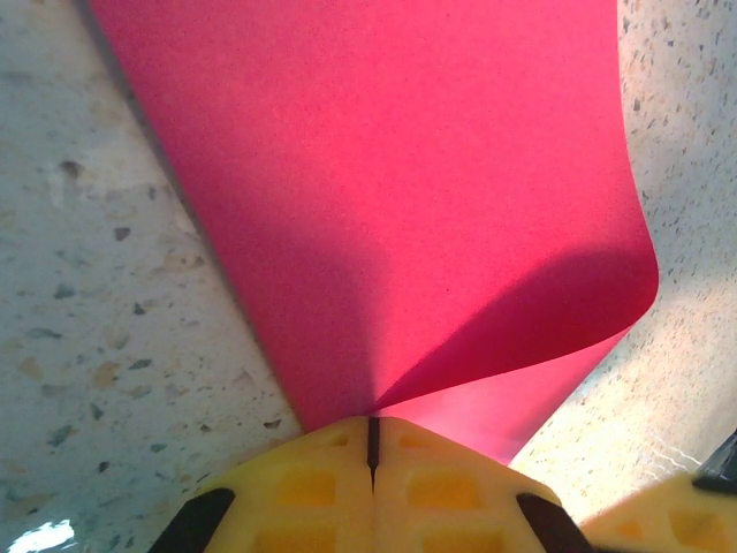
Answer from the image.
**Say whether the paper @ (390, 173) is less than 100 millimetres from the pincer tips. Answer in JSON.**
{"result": true}

